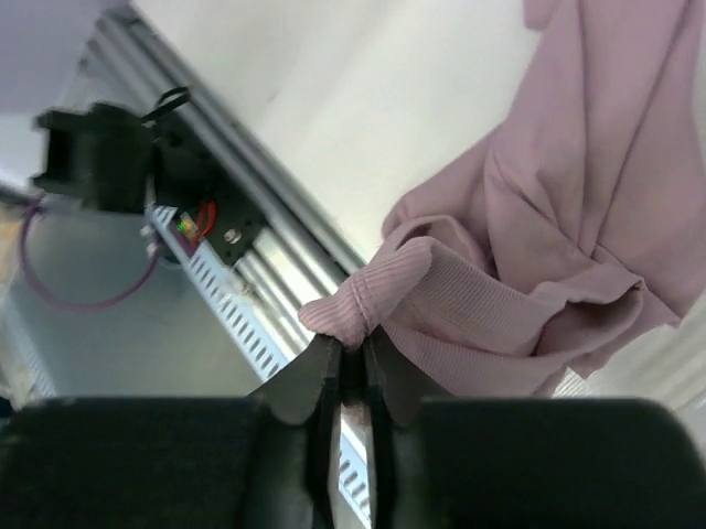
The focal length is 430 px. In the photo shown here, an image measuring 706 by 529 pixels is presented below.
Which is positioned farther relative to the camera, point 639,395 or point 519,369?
point 639,395

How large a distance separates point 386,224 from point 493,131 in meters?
0.102

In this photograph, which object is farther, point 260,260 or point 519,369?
point 260,260

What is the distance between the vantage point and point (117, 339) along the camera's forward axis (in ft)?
1.806

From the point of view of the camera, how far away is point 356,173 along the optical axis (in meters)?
0.370

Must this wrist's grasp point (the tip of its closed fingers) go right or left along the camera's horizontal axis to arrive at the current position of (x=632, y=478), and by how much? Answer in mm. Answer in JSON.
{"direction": "right", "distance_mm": 21}

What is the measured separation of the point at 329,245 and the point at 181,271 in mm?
202

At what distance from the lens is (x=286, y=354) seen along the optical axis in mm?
410

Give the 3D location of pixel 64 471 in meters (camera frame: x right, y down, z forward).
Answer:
(-0.021, 0.014, 0.030)

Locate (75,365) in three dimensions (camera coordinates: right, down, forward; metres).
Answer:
(-0.397, 0.135, 0.602)

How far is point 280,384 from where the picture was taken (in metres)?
0.086

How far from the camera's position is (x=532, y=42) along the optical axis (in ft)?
0.979

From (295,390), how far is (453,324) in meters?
0.097

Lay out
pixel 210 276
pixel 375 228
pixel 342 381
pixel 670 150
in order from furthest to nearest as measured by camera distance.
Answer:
pixel 210 276, pixel 375 228, pixel 670 150, pixel 342 381

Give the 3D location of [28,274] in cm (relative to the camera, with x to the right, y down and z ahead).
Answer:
(-51.8, 0.9, 67.1)

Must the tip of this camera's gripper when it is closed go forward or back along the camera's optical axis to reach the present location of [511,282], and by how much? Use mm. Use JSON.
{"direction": "forward", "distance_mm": 134}

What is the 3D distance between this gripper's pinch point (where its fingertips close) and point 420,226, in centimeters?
15.5

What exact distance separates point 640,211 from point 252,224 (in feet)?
1.045

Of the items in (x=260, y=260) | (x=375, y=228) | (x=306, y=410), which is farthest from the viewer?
(x=260, y=260)

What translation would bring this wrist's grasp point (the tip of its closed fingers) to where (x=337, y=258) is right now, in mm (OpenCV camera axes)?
(-16, -29, 234)

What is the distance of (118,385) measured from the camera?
54.9 centimetres

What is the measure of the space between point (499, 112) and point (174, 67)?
38.4 cm

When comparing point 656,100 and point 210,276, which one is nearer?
point 656,100

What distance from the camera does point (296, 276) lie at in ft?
1.326

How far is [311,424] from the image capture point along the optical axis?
0.220 feet

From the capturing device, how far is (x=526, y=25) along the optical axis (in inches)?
11.79

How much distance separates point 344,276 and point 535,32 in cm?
23.2
